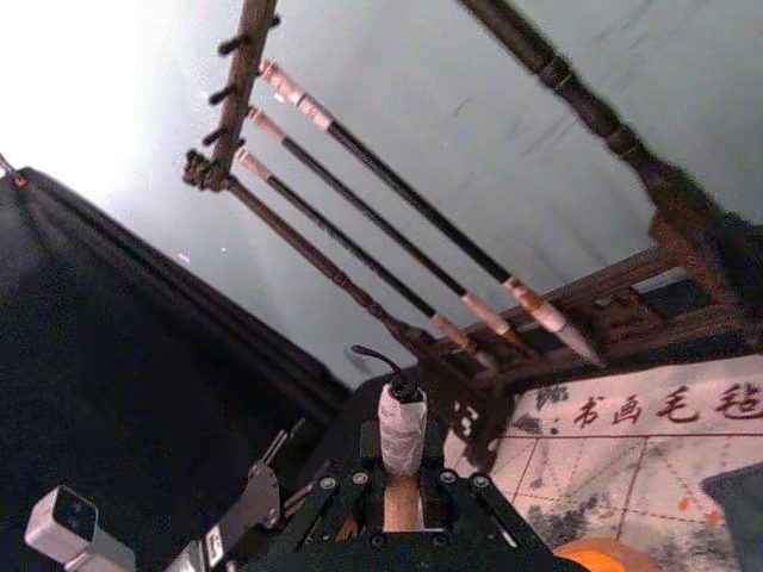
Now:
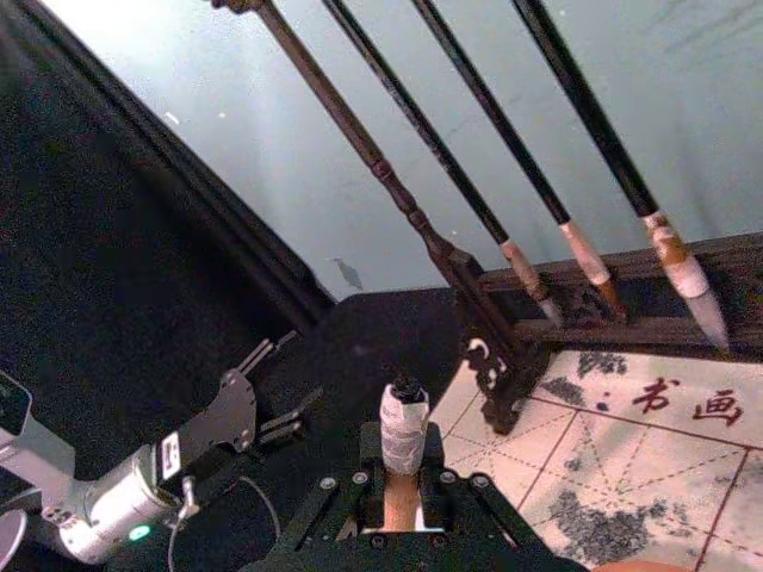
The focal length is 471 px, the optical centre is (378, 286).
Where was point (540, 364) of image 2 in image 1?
[508, 406]
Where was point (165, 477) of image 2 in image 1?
[211, 564]
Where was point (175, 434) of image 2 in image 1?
[216, 526]
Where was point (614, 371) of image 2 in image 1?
[560, 399]
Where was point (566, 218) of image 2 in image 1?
[464, 291]
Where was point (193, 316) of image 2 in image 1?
[225, 428]
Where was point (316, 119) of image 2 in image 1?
hidden
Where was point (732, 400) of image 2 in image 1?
[635, 403]
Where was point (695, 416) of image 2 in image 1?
[614, 421]
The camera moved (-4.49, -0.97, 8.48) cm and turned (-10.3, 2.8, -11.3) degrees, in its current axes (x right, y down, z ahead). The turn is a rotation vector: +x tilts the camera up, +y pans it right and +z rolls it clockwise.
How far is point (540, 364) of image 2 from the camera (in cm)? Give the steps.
Match in image 1: (508, 406)
Lens distortion: small
With the camera's turn undone = (508, 406) rotated by (10.3, -2.8, 11.3) degrees = (463, 338)
Parallax in x = 463 - 540 = -77 px
Pixels from centre = 463 - 378 = 85 px
Depth = (focal length · move right - pixels from centre · move ahead) / parallax = (471 · (-4.49) - 85 · 8.48) / (-77) = (-2114.79 - 720.8) / (-77) = -2835.59 / (-77) = 36.8 cm
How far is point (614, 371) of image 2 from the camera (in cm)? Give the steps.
Match in image 1: (560, 399)
Lens distortion: small
With the camera's turn undone = (560, 399) rotated by (10.3, -2.8, 11.3) degrees = (513, 341)
Parallax in x = 513 - 614 = -101 px
Pixels from centre = 513 - 378 = 135 px
Depth = (focal length · move right - pixels from centre · move ahead) / parallax = (471 · (-4.49) - 135 · 8.48) / (-101) = (-2114.79 - 1144.8) / (-101) = -3259.59 / (-101) = 32.3 cm
